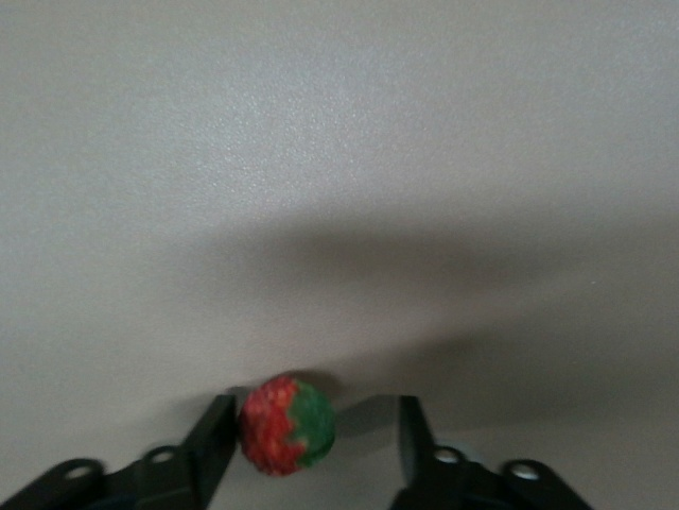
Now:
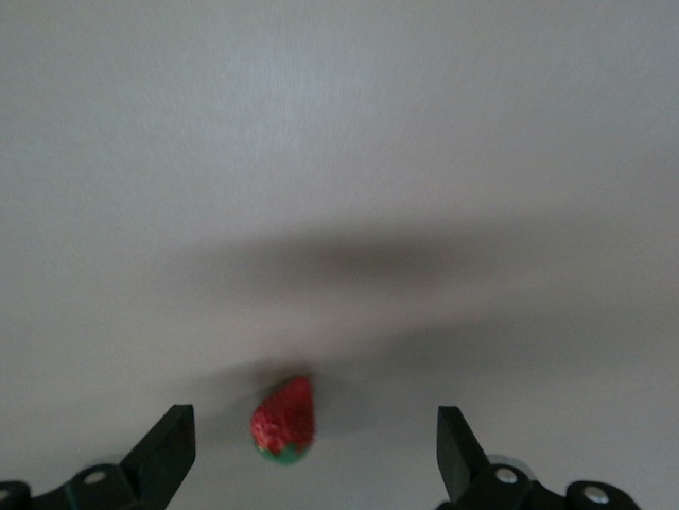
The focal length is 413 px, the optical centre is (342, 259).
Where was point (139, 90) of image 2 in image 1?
[66, 326]
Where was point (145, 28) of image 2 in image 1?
[67, 259]
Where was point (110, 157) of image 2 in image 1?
[40, 399]
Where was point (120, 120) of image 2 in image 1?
[47, 359]
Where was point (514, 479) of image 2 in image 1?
on the gripper
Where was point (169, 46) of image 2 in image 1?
[94, 276]
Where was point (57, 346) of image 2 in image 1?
out of view
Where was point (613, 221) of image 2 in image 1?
[652, 435]
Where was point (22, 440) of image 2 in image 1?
out of view
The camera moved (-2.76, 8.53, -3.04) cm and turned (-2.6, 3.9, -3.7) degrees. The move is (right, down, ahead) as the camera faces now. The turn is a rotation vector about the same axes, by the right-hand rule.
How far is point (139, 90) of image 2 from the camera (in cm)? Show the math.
Same point in image 1: (66, 326)
Lens distortion: small
Corrected for the turn = (66, 326) rotated by (2.6, -3.9, 3.7) degrees = (22, 290)
Shift in y = 290 − 90 = 200 px
Pixels from centre = 290 − 259 = 31 px
Depth = (focal length × move down − pixels from centre × move ahead) / shift = (413 × 8.53 − 31 × (-3.04)) / 200 = (3522.89 − (-94.24)) / 200 = 3617.13 / 200 = 18.1 cm
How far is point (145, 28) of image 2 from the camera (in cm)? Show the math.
Same point in image 1: (67, 259)
Lens distortion: small
Corrected for the turn = (67, 259) rotated by (2.6, -3.9, 3.7) degrees = (25, 220)
Shift in y = 220 − 28 = 192 px
Pixels from centre = 220 − 259 = -39 px
Depth = (focal length × move down − pixels from centre × move ahead) / shift = (413 × 8.53 − (-39) × (-3.04)) / 192 = (3522.89 − 118.56) / 192 = 3404.33 / 192 = 17.7 cm
